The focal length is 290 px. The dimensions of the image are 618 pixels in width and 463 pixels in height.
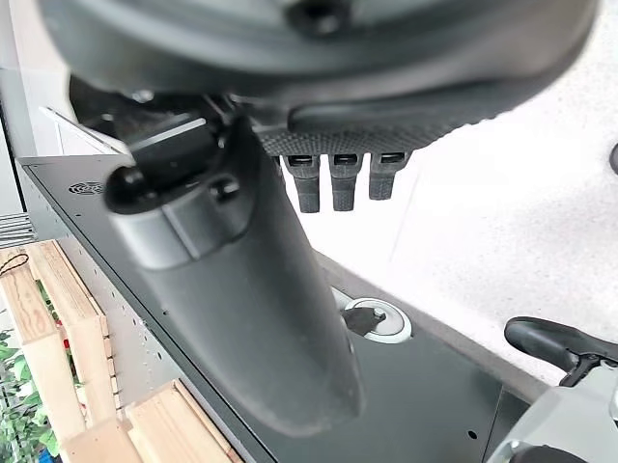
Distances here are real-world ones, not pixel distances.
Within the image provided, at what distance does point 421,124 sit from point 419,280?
55.9 centimetres

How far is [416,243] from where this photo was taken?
568 mm

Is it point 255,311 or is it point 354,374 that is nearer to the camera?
point 255,311

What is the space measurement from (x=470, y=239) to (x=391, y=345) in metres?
0.235

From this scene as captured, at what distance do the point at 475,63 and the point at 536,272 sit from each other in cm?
54.3

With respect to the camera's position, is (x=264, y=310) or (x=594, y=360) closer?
(x=264, y=310)

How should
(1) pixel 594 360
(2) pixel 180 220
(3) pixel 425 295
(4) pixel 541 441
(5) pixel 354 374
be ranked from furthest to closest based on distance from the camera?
(3) pixel 425 295
(1) pixel 594 360
(4) pixel 541 441
(5) pixel 354 374
(2) pixel 180 220

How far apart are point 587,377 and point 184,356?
0.574 m

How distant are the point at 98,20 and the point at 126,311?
588 mm

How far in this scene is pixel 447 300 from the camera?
1.817 feet

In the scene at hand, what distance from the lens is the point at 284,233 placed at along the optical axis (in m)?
0.063

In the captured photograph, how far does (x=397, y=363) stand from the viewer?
0.502 meters

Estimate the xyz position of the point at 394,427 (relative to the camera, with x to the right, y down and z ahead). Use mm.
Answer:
(116, 251, 393)

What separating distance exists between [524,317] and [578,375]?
0.331 feet

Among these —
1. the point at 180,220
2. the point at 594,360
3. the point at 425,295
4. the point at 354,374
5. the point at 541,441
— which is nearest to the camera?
the point at 180,220

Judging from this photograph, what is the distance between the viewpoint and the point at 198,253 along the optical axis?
0.053 m

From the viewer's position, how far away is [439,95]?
0.052m

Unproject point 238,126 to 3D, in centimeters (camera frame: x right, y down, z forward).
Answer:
(-1.4, -2.2, 5.8)

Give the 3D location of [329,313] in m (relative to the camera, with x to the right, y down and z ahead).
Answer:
(0.006, 0.019, 0.076)

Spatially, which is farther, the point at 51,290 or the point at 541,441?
the point at 51,290

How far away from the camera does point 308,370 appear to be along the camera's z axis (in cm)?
7.1

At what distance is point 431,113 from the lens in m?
0.058

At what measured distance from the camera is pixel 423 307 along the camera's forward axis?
586 millimetres
